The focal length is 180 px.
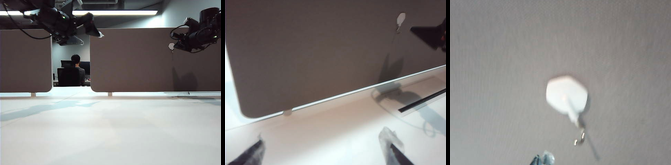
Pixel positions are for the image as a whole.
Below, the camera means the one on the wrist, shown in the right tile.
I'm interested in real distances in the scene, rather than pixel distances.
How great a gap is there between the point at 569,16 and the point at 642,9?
0.119 feet

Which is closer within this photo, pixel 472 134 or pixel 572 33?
pixel 572 33

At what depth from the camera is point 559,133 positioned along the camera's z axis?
15.4cm

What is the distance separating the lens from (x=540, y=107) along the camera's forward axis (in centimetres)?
14.4

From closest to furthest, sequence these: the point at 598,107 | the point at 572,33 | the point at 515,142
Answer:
1. the point at 572,33
2. the point at 598,107
3. the point at 515,142

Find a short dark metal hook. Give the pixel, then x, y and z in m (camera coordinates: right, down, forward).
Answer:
(582, 138), at (0.018, 0.046, 0.148)

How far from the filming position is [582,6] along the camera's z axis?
0.096 m

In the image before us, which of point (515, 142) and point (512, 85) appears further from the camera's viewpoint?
point (515, 142)

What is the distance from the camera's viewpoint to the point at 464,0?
0.115m

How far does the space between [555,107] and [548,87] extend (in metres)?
0.018

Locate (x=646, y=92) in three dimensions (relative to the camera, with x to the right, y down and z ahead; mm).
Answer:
(52, 6, 110)

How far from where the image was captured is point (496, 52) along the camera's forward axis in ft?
0.420

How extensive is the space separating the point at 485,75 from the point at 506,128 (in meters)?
0.058

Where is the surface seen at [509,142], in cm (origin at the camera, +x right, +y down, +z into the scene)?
(-5.2, 6.1, 18.4)

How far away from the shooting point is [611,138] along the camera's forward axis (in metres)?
0.138

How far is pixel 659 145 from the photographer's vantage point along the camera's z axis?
12.8 centimetres

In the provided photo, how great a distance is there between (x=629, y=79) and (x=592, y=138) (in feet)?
0.200

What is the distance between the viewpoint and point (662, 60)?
3.85 inches
